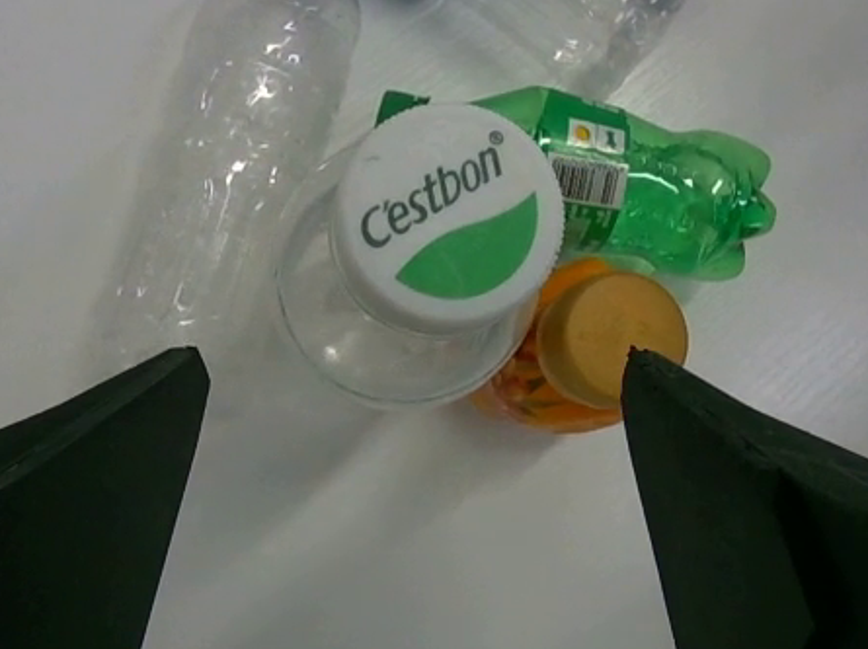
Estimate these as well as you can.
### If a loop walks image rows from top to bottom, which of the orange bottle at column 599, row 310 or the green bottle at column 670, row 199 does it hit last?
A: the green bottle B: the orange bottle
B: the orange bottle

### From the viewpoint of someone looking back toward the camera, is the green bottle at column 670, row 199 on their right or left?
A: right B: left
B: left

